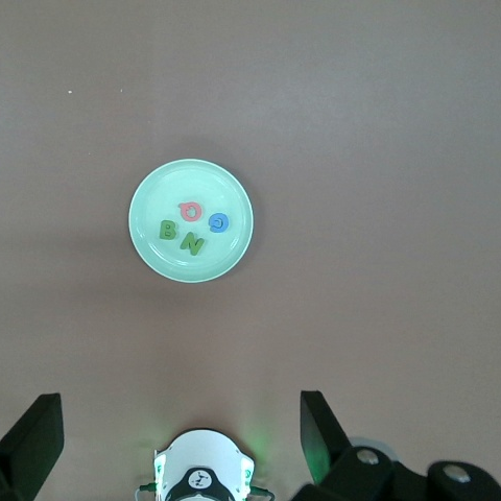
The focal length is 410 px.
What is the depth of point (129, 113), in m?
0.635
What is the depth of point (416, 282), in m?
0.671
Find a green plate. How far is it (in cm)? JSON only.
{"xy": [190, 211], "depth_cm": 66.1}
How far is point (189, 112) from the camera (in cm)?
63.0
